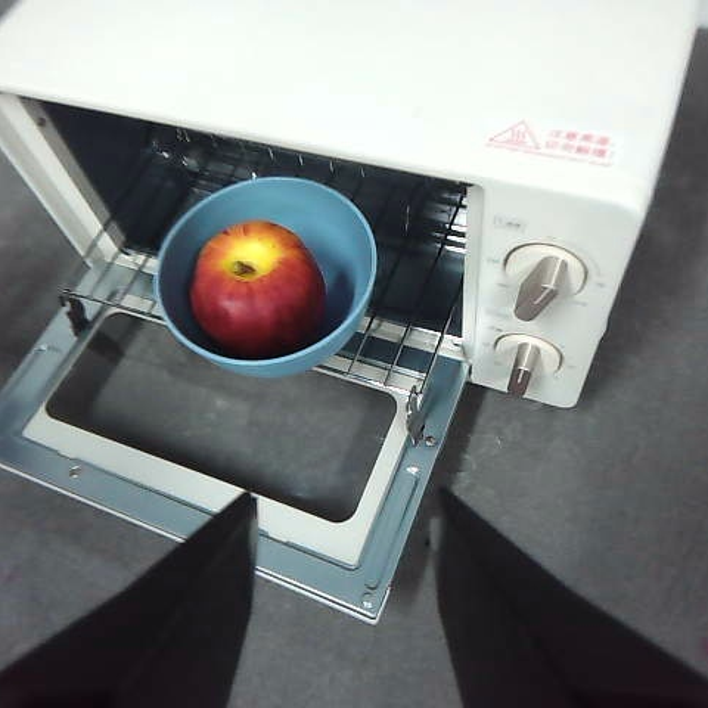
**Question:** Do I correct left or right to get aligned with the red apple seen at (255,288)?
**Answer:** Left!

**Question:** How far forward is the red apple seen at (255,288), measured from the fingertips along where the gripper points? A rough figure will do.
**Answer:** Looks like 219 mm.

